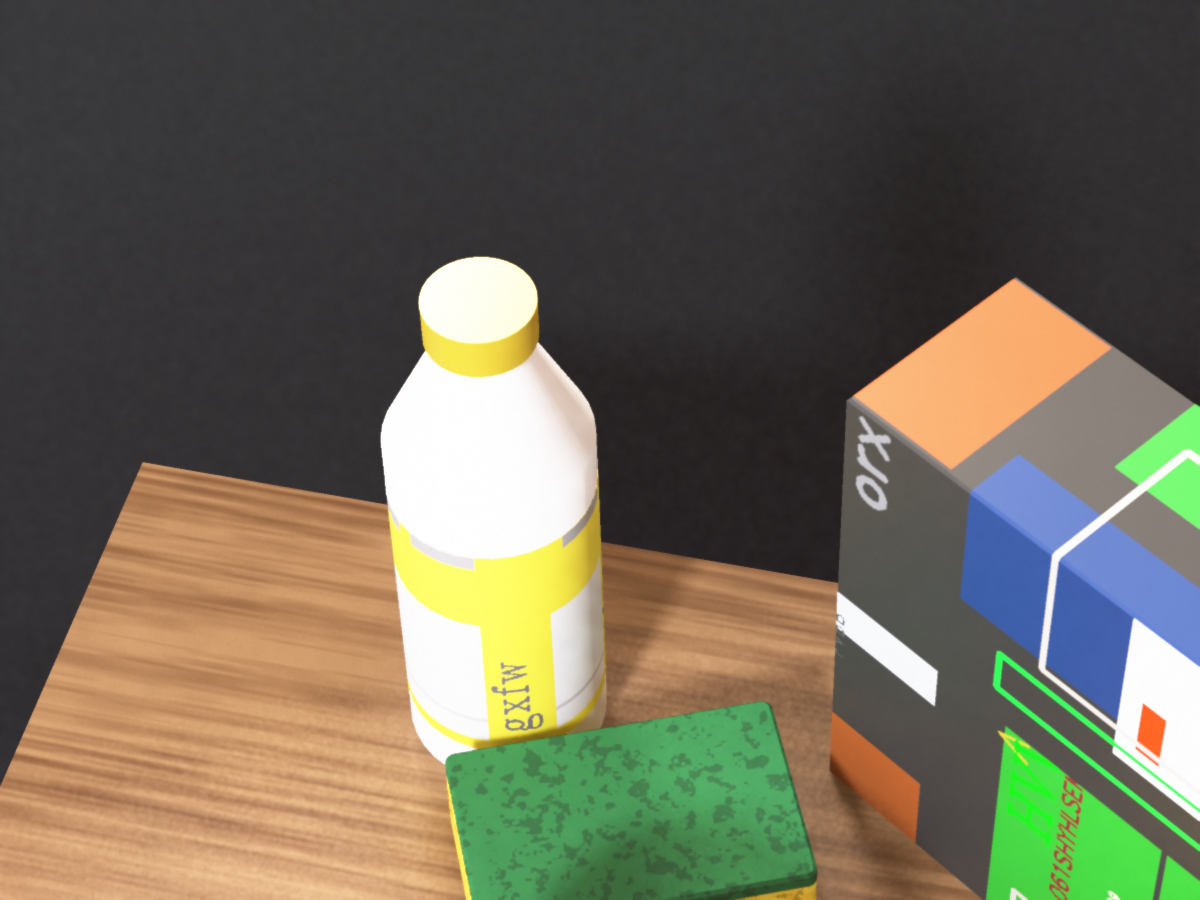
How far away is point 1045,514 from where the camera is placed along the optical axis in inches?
31.53

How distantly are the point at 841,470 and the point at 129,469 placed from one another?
0.305m

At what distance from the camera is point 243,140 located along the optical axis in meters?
1.186

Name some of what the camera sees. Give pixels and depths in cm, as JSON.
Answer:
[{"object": "bottle", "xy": [494, 522], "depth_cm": 86.2}]

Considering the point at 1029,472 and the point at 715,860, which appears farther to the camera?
the point at 715,860

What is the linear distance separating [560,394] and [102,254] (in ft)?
1.292

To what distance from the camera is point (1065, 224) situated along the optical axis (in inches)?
51.95

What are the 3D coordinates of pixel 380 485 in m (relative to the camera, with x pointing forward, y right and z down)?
(1.342, -0.089, 0.014)

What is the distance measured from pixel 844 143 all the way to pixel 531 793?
1.382ft

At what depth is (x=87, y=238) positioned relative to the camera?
1.204 metres

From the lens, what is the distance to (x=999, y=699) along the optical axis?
85.0 cm

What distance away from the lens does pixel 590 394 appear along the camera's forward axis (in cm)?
133.0

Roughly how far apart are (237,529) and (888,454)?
263 millimetres

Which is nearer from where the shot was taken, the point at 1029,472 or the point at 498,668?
the point at 1029,472

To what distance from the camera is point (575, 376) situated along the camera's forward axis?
132.0 centimetres

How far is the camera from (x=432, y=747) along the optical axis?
0.953 m

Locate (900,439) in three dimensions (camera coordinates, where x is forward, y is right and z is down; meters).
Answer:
(0.818, 0.074, -0.003)

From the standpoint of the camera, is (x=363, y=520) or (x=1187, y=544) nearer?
(x=1187, y=544)
